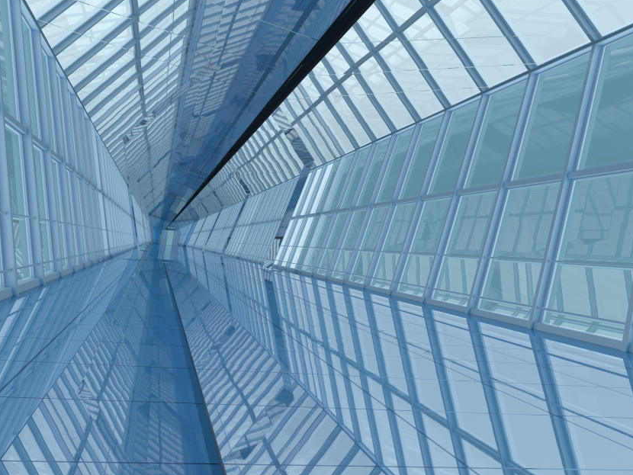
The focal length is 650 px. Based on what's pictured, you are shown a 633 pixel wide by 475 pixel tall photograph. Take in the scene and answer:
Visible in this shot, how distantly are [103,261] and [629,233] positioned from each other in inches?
1337

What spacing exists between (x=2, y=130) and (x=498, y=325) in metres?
7.23

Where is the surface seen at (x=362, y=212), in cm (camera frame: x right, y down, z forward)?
(251, -136, 3636)

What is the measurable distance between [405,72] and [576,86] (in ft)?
119

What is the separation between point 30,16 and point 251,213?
33.7 metres

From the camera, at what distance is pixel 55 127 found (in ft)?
46.0

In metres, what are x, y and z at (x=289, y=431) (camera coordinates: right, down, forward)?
(-0.12, 0.84, 3.34)

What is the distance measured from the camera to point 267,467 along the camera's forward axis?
9.21 ft

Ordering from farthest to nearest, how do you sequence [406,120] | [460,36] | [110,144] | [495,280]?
[495,280], [110,144], [406,120], [460,36]

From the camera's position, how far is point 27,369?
420 cm

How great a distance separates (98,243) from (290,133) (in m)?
6.82

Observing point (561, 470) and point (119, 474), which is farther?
point (561, 470)

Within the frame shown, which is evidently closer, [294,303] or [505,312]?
[294,303]

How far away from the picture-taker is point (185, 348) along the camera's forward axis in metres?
5.50

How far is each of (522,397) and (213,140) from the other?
51.5 feet

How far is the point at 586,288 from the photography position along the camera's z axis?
40283 mm

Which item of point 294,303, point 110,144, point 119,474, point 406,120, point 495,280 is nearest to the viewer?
point 119,474

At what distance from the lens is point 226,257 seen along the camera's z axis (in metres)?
44.3

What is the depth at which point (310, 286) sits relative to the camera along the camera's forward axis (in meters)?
16.5

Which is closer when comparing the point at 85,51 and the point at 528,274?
the point at 85,51

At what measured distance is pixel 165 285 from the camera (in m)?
12.4

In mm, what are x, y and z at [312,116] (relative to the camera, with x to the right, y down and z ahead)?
(-101, -2722, 14909)

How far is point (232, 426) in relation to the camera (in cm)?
335
